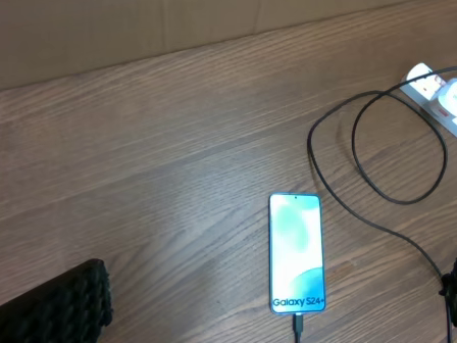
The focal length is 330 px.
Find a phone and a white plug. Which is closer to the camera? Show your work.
Phone: pixel (297, 286), depth: about 44.3 cm
White plug: pixel (438, 96), depth: about 54.6 cm
Depths: 44.3 < 54.6
Closer: phone
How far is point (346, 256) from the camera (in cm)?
48.1
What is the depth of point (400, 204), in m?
0.526
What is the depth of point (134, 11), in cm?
40.4
